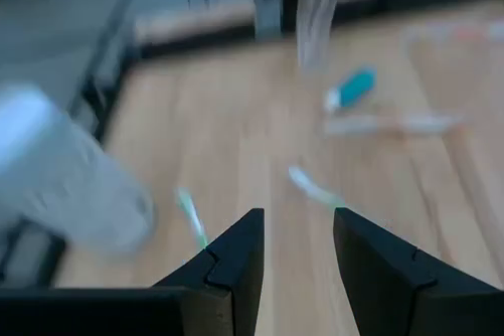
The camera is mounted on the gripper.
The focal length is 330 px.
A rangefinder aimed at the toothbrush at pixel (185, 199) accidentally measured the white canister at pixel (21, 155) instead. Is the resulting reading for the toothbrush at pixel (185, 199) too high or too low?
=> Too low
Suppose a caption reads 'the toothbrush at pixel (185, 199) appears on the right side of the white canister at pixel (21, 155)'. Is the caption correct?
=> Yes
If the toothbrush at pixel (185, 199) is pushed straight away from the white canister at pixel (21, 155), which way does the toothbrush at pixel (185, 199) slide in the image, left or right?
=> Right
